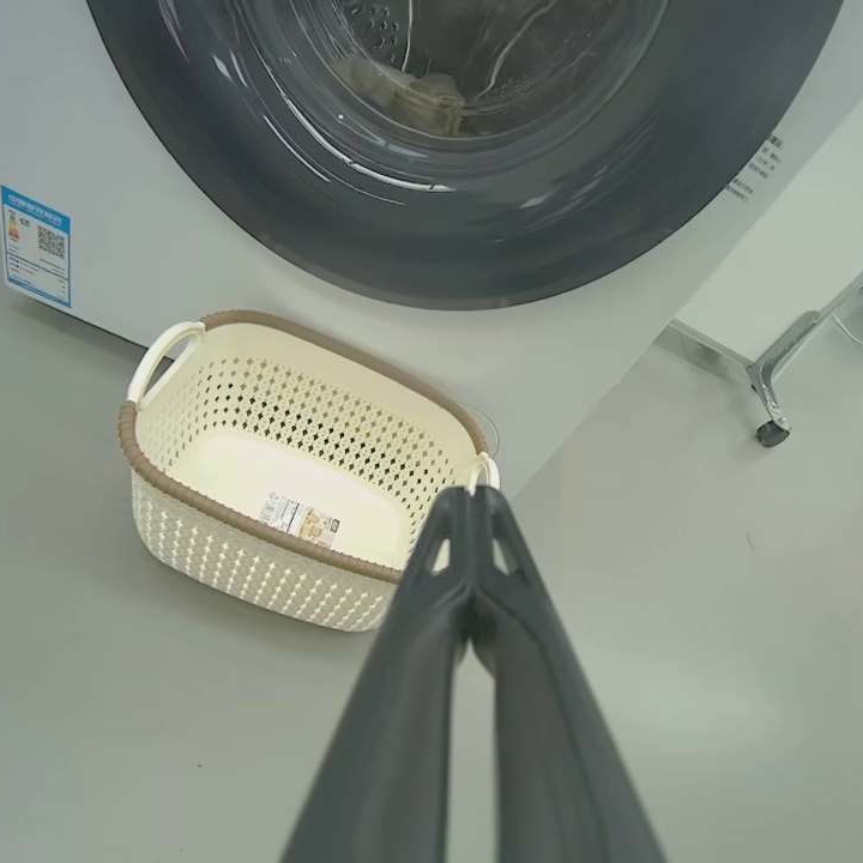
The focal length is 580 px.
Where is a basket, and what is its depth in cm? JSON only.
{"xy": [294, 447], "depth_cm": 62.3}
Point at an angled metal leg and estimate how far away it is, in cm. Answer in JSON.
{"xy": [773, 433], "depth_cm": 121.1}
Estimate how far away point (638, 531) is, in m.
0.821
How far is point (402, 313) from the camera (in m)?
0.538
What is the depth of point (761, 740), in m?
0.666
